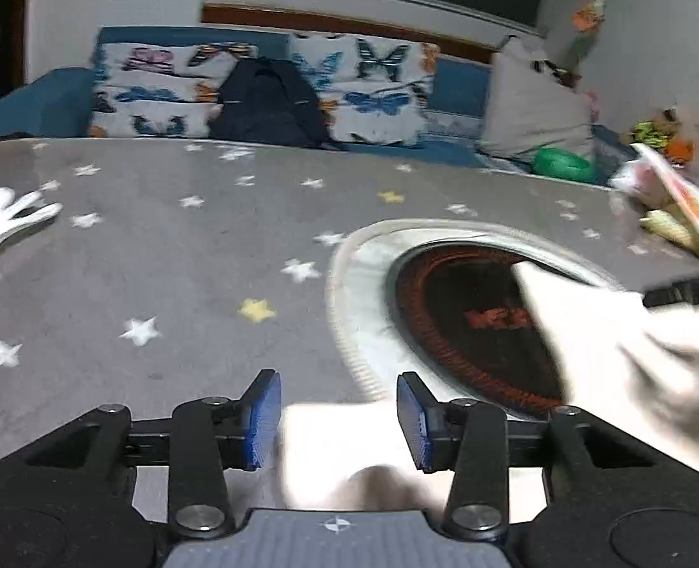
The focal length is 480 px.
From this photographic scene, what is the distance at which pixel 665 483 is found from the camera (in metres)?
0.060

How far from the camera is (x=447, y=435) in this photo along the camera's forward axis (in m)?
0.099

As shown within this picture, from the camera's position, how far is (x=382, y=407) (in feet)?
0.804

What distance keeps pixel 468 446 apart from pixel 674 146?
2.259 meters

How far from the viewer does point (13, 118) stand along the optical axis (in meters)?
0.986

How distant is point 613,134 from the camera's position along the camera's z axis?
6.624 feet

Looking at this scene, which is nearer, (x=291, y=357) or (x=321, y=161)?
(x=291, y=357)

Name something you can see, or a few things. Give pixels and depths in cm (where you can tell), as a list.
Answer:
- dark backpack (267,113): 145.6 cm
- cream garment (673,392)
- round black cooktop (463,321): 34.0 cm

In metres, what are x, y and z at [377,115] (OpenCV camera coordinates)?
(0.111, -0.647, 1.746)

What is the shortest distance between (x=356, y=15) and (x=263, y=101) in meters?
1.187

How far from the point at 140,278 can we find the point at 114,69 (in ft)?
5.183

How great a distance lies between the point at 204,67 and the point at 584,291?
158.4 centimetres

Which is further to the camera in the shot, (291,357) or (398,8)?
(398,8)

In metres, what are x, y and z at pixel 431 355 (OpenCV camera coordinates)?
(0.054, 0.046, 0.303)

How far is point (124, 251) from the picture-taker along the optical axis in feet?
1.083

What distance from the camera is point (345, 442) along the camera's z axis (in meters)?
0.217

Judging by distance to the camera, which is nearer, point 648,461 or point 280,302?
point 648,461

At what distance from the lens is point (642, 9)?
1785mm
